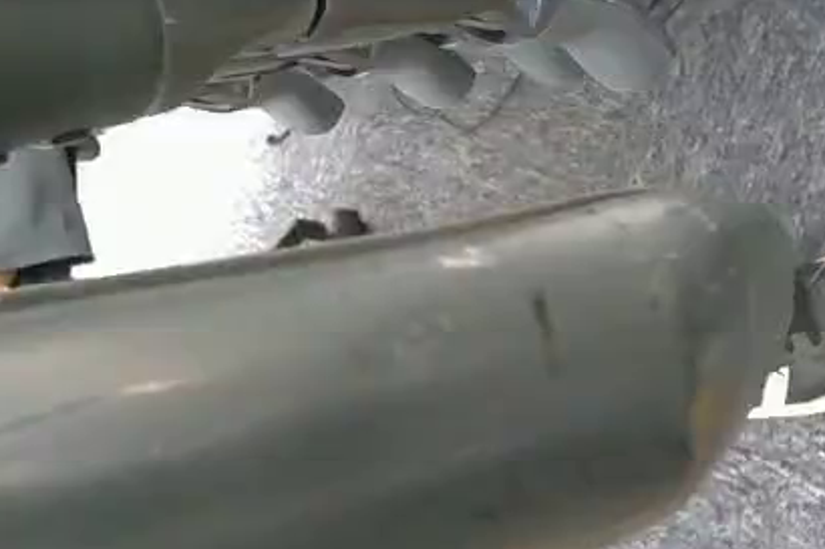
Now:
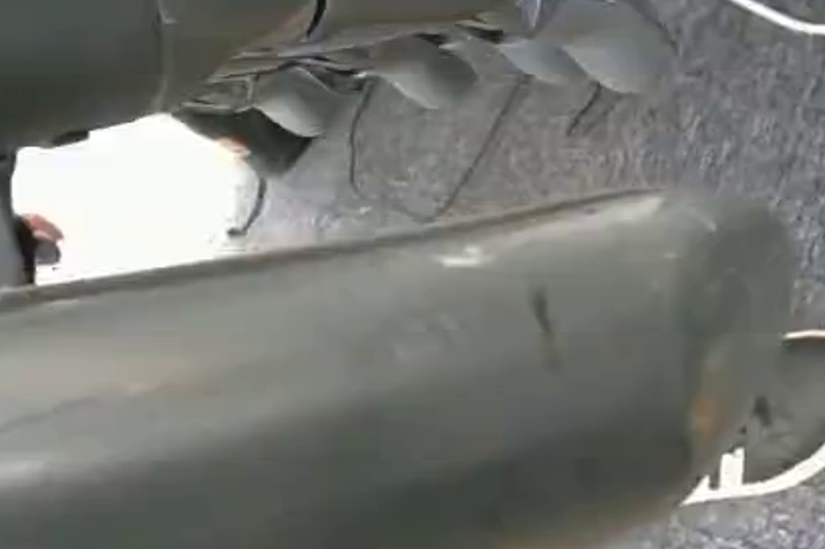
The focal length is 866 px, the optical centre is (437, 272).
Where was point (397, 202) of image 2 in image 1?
[440, 112]
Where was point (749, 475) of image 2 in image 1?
[793, 395]
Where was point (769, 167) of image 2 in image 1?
out of view
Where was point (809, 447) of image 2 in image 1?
out of view
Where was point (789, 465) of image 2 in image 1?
out of view
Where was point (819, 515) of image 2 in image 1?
out of view
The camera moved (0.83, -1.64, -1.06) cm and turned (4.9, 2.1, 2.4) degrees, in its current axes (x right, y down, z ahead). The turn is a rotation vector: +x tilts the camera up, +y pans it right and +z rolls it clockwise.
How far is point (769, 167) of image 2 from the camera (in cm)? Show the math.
Match in image 1: out of view, so can't triangulate
Estimated depth ~ 67.1 cm
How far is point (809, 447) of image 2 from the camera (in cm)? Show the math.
Match in image 1: out of view, so can't triangulate
Estimated depth ~ 56.1 cm
